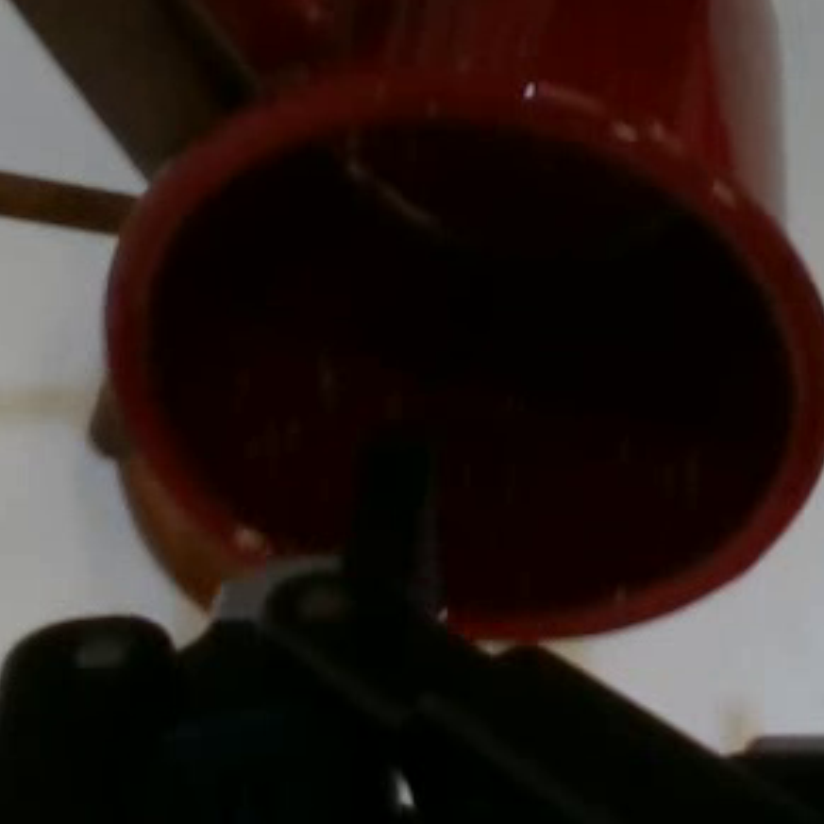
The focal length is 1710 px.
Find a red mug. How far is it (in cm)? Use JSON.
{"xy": [482, 227], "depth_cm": 33.9}
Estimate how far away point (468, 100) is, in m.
0.215
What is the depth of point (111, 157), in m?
0.524
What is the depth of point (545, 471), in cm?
29.2
